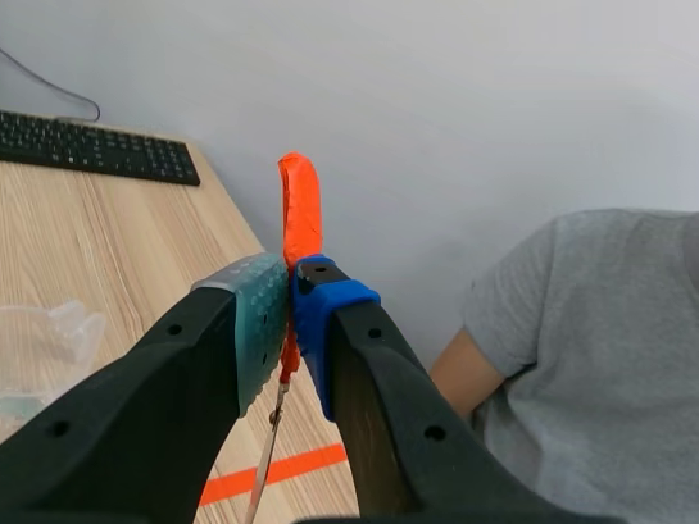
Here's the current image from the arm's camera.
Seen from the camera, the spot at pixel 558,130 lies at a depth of 83.4 centimetres.
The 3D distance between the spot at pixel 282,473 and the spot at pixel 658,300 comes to 46.3 centimetres.
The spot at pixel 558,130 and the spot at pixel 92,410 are 89.0 centimetres apart.
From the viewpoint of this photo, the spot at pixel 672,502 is 60.0 centimetres away.
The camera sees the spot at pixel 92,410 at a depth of 6.5 centimetres.
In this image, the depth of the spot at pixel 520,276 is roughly 67.4 centimetres.
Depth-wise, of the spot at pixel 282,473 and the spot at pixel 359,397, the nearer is the spot at pixel 359,397.
